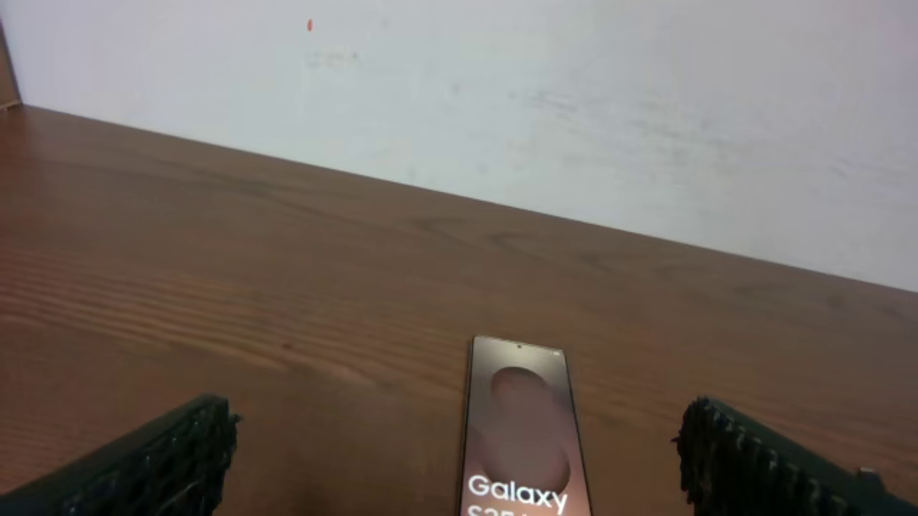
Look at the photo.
<question>Where is the phone at <524, 472> left-right relative to the gripper fingers, and how far?
A. right 37mm
B. left 37mm</question>
<answer>A</answer>
